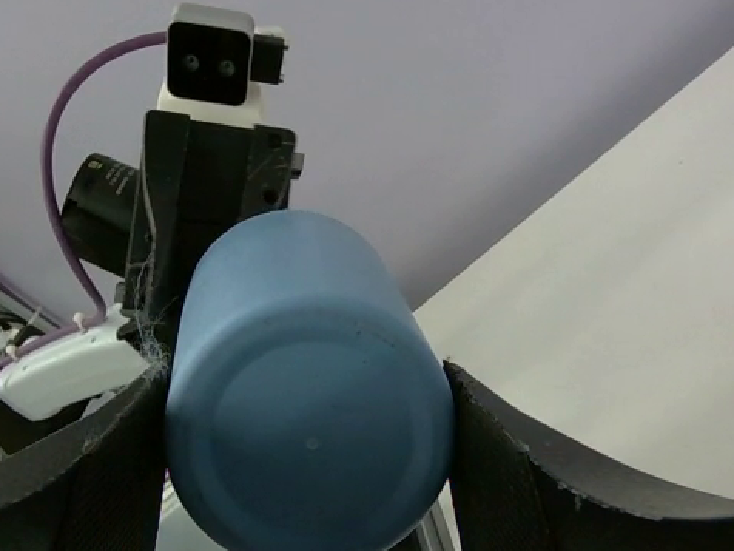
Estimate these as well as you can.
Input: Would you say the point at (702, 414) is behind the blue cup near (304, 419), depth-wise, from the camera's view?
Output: Yes.
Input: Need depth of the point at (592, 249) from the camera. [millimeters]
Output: Depth: 659 millimeters.
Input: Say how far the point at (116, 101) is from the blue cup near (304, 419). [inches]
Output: About 26.1 inches.
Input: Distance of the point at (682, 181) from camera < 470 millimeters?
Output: No.
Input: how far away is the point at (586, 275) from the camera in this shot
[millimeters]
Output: 641 millimeters from the camera.
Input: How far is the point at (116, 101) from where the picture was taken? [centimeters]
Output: 67.7 centimeters from the camera.
